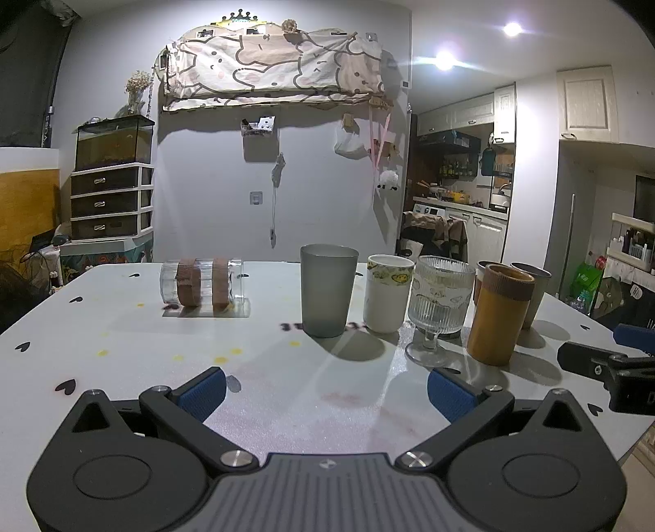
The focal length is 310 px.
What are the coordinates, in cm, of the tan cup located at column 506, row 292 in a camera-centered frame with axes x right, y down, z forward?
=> (21.5, -0.8, 32.0)
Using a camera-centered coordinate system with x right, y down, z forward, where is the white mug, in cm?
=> (8.2, -3.2, 38.5)
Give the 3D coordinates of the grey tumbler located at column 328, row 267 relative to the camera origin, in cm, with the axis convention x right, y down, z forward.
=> (0.3, -3.8, 36.5)
